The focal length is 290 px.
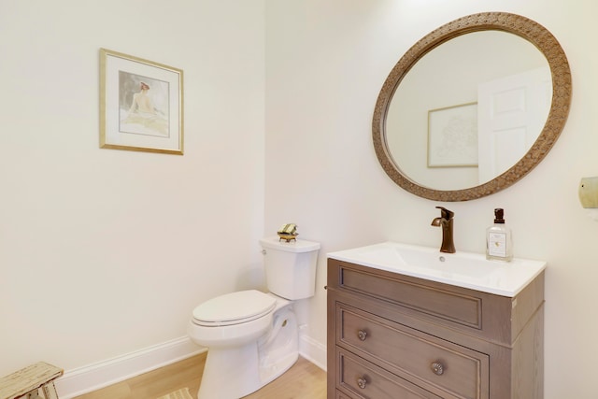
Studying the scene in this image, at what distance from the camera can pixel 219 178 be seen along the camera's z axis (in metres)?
2.20

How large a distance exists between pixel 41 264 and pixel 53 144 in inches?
25.9

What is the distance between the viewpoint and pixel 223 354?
1578mm

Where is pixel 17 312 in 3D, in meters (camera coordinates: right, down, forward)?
(-1.47, 0.59, 1.51)

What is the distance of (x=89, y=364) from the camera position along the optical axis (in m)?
1.69

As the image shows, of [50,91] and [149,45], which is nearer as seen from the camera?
[50,91]

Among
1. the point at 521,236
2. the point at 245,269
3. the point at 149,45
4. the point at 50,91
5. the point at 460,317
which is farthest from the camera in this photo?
the point at 245,269

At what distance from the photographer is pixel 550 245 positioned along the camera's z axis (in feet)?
3.51

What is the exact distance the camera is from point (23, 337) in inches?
60.2

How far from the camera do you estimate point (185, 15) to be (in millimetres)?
2027

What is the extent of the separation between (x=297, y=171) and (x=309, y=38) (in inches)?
35.9

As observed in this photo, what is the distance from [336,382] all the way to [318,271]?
78 centimetres

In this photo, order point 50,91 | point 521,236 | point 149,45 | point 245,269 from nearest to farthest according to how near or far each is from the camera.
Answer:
1. point 521,236
2. point 50,91
3. point 149,45
4. point 245,269

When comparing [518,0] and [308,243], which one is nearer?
[518,0]

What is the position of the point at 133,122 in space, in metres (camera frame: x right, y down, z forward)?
(-1.04, -0.48, 1.83)

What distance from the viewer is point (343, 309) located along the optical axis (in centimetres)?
122

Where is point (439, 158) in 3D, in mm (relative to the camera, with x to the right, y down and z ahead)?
(665, -194, 1375)

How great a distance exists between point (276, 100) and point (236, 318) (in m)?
1.63

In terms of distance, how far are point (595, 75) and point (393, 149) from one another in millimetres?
759

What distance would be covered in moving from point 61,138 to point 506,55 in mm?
2219

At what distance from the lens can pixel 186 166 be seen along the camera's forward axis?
204cm

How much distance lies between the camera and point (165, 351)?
1.94m

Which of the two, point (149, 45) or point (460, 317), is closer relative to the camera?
point (460, 317)
